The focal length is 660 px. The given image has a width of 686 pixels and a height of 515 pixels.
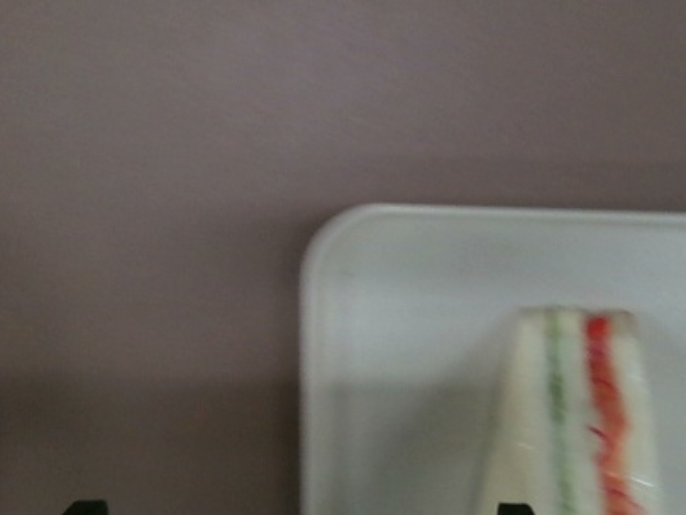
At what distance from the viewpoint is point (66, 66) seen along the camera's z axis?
0.29m

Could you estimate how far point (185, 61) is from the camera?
0.28 metres

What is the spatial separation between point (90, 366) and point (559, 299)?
219 mm

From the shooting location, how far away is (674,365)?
0.952ft

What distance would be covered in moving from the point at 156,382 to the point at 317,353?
0.08 meters

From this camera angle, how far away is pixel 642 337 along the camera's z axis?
289 millimetres

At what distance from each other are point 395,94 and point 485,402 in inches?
5.64

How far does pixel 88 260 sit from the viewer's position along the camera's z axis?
0.987 ft

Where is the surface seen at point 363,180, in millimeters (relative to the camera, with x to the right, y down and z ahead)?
(9, -33, 286)

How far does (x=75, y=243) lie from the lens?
300 millimetres

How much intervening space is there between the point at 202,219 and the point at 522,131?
0.470 feet

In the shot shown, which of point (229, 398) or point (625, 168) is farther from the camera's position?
point (229, 398)

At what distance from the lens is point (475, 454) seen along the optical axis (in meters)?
0.30

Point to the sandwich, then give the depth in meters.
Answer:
[581,463], 0.248 meters

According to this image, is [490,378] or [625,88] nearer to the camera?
[625,88]

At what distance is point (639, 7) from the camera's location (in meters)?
0.27

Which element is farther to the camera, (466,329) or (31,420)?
(31,420)

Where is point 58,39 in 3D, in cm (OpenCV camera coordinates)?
(-12.0, -9.1, 28.5)
